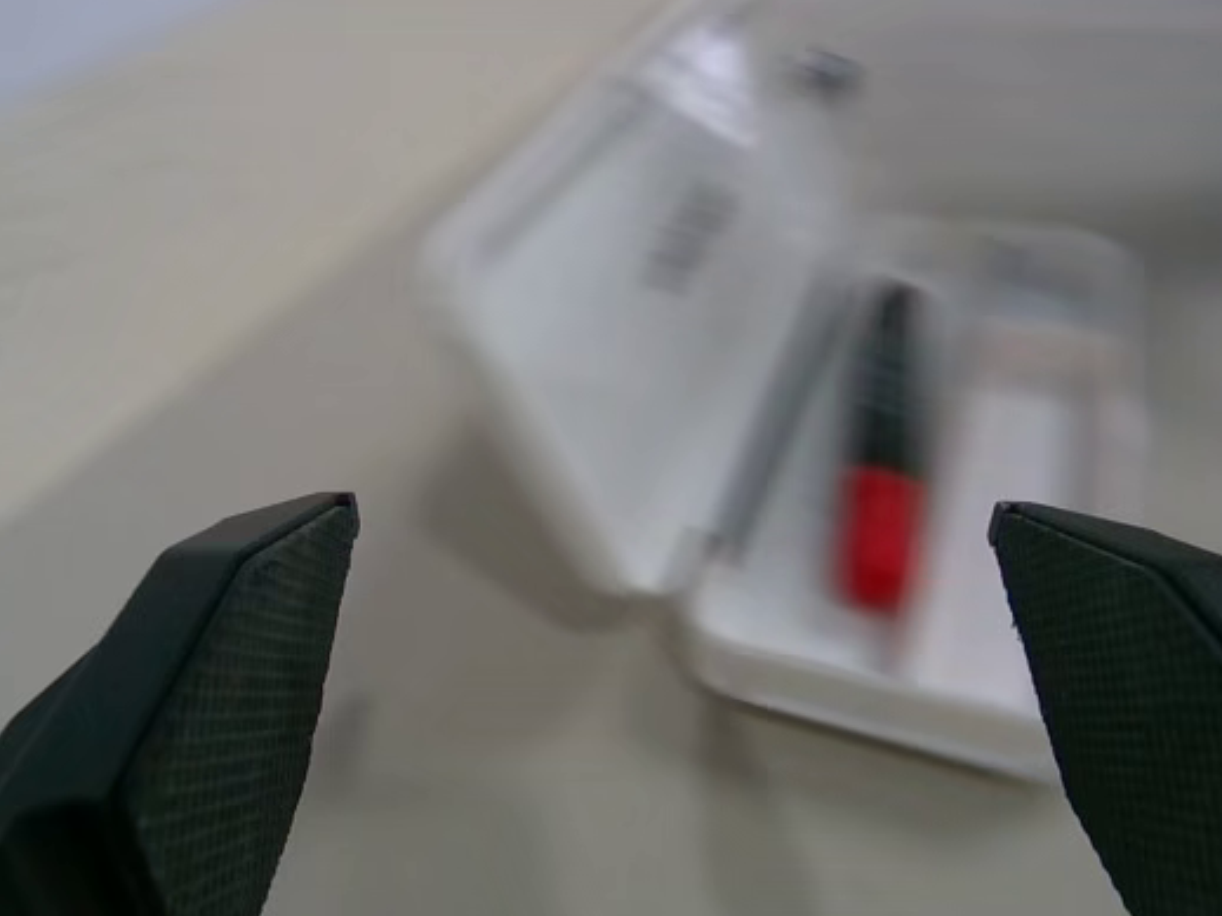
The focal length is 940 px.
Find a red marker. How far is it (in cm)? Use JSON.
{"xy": [877, 535], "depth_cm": 20.6}
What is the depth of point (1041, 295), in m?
0.281
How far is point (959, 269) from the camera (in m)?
0.295
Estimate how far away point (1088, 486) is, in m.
0.220
